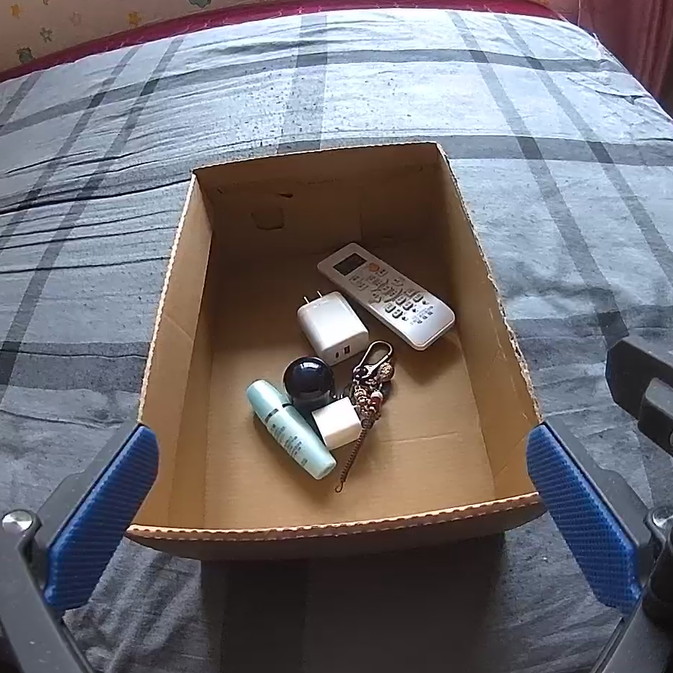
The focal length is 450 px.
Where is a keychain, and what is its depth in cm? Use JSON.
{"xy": [371, 384], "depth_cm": 33.5}
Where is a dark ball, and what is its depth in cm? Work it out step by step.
Location: (308, 380)
Opposite edges: (298, 358), (322, 406)
Apparent size = sqrt((322 - 298)^2 + (406 - 358)^2) = 54 px
Real size ≈ 3.9 cm
Distance = focal length * real size / apparent size = 450 * 3.9 / 54 = 32.5 cm
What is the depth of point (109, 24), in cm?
111.1
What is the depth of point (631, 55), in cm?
98.8
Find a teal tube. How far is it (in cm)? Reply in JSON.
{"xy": [288, 437], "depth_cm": 30.1}
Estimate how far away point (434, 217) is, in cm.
41.0
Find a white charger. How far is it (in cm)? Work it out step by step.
Location: (332, 330)
Opposite edges: (316, 299), (351, 357)
Apparent size = sqrt((351 - 316)^2 + (357 - 299)^2) = 68 px
Real size ≈ 5.5 cm
Distance = focal length * real size / apparent size = 450 * 5.5 / 68 = 36.4 cm
